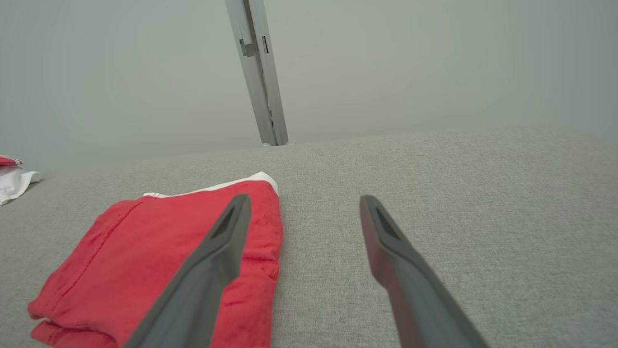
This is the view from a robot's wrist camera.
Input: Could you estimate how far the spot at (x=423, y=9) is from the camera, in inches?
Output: 22.9
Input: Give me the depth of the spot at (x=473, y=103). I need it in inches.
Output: 26.7
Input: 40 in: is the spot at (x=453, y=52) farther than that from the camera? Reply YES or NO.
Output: NO
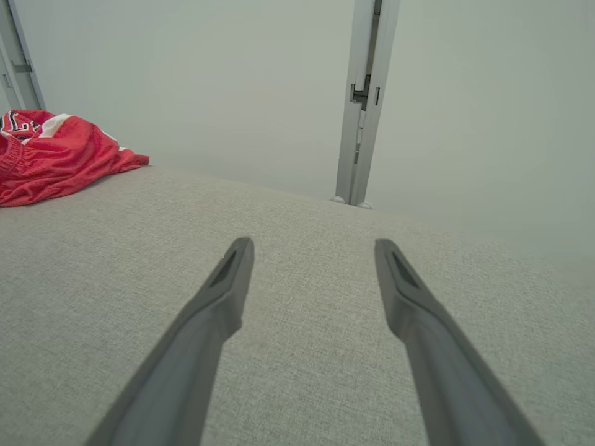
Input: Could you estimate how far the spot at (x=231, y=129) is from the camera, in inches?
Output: 30.7
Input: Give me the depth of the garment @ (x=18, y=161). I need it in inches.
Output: 15.4
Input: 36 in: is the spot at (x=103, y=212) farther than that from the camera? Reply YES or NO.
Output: NO
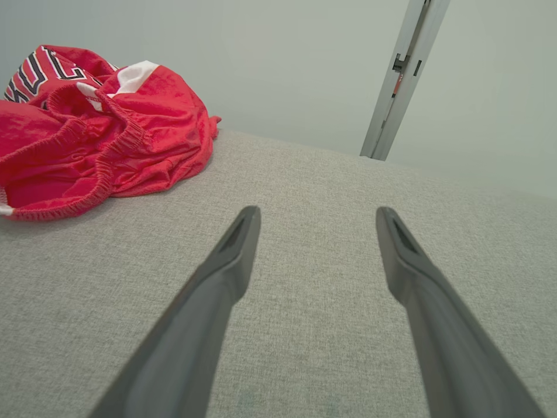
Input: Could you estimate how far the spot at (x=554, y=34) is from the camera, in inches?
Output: 20.7
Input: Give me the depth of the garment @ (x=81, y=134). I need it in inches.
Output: 10.3
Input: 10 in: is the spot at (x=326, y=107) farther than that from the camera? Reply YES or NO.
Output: YES
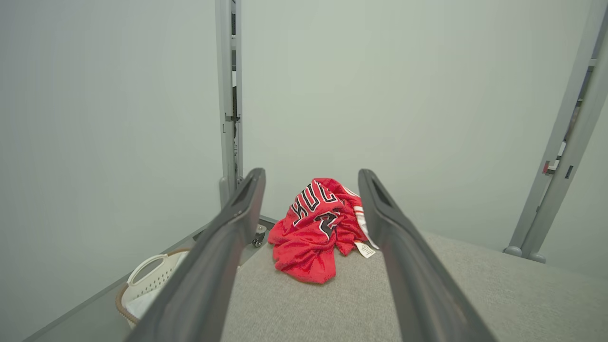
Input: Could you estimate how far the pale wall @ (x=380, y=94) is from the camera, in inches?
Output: 27.3
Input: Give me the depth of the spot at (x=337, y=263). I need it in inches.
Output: 14.6
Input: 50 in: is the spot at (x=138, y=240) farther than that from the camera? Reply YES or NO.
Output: NO
